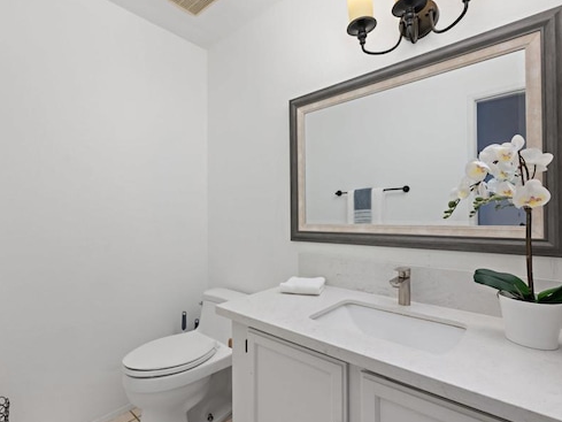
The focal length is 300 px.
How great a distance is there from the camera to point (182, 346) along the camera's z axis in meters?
1.57

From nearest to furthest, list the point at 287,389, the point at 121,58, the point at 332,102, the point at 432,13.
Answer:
the point at 287,389
the point at 432,13
the point at 332,102
the point at 121,58

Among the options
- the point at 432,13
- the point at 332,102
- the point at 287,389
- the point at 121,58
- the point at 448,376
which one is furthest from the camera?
the point at 121,58

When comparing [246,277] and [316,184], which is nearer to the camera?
[316,184]

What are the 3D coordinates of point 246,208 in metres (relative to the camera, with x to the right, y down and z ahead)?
(-0.23, -0.01, 1.92)

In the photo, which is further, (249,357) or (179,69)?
(179,69)

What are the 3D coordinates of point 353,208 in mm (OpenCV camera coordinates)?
(347, -10, 1457)

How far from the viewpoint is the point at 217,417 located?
1678mm

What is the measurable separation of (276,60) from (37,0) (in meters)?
1.24

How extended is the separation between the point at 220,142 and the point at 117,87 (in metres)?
0.69

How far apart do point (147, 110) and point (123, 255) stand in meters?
0.92

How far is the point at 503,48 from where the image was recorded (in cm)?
107

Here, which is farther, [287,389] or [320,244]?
[320,244]

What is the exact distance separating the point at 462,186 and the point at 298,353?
71 centimetres

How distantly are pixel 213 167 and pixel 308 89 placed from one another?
91 centimetres

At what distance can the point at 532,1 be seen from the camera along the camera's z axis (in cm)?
104

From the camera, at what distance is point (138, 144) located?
1.85 m

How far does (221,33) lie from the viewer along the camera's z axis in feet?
6.71

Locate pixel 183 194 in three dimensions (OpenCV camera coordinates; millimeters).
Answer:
(-687, -111, 2070)

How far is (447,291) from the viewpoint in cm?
115

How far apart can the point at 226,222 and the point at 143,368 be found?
992 mm

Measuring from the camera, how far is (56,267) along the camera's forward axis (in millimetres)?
1505

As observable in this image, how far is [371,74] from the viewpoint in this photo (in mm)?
1380
